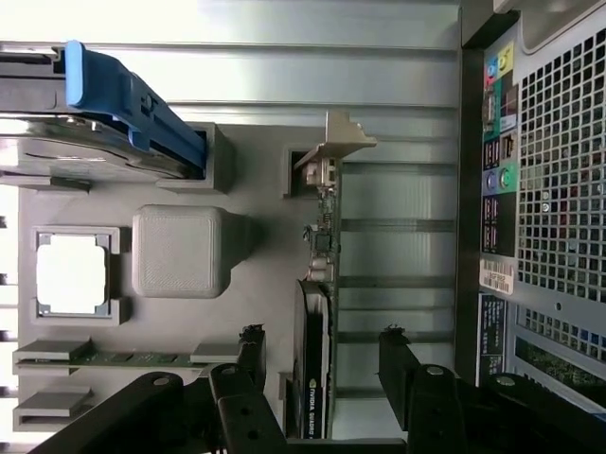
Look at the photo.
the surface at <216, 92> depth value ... 255 millimeters.
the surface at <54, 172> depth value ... 196 millimeters.
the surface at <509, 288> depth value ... 209 millimeters.
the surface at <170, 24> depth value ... 254 millimeters.
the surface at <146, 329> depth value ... 252 millimeters.
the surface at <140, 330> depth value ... 252 millimeters.
